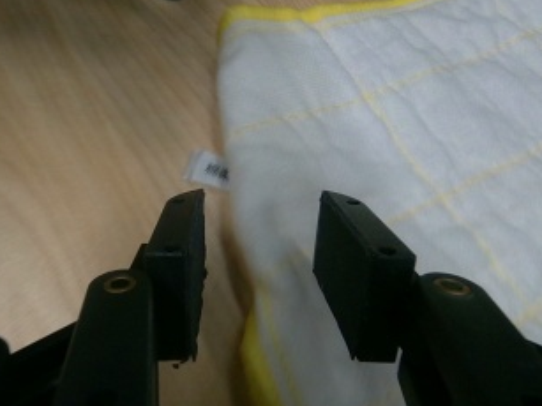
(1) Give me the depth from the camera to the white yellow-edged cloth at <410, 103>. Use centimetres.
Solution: 15.4 centimetres
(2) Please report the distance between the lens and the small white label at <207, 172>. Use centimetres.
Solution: 13.3 centimetres
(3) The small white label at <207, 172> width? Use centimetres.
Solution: 1.4 centimetres
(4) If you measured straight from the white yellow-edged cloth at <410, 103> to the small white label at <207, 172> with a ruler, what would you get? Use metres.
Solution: 0.089 metres
